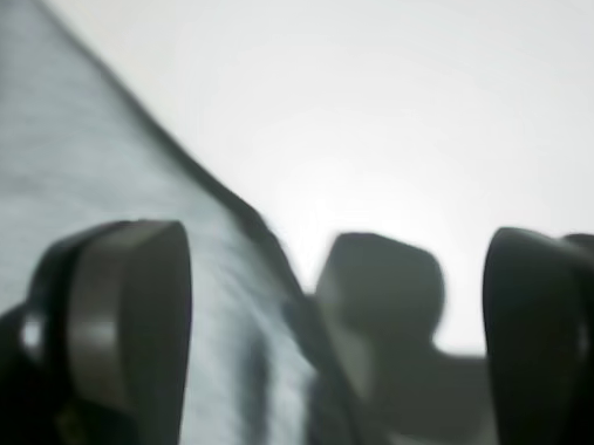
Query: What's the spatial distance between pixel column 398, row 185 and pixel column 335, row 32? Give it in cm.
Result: It's about 4.9cm.
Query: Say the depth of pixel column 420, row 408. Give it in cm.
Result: I'd estimate 16.8cm.
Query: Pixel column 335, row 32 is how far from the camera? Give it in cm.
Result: 19.1cm or so.
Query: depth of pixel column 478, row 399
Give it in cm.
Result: That's 16.1cm.
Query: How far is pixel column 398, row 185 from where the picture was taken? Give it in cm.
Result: It's 17.7cm away.
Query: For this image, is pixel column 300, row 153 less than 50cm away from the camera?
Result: yep
